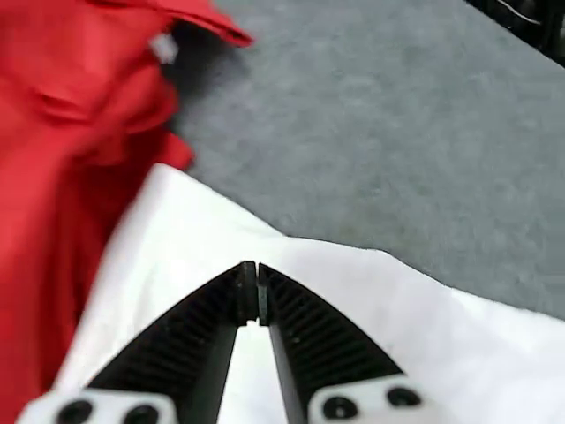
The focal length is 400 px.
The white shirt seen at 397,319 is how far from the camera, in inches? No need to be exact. About 9 in
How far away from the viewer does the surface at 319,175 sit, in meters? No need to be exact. About 0.25 m
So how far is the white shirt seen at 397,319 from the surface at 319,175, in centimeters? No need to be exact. About 10 cm
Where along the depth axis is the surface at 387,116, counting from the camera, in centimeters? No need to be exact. About 27 cm
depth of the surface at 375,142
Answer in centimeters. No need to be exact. About 27 cm
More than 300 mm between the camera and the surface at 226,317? No
